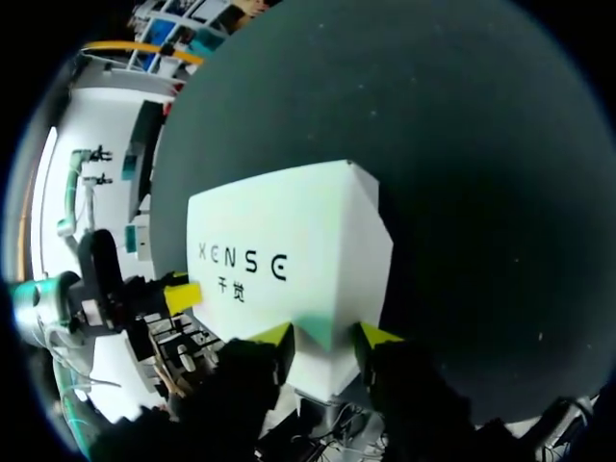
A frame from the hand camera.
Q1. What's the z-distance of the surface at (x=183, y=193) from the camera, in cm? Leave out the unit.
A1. 29.8

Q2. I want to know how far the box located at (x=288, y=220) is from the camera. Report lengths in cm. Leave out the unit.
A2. 10.8

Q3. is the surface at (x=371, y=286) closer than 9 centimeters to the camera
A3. No

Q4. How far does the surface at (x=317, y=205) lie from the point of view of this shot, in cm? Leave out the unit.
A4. 9.8

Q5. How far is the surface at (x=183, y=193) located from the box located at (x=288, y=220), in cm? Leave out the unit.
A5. 31.4

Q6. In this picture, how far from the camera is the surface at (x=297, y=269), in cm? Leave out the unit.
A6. 10.6

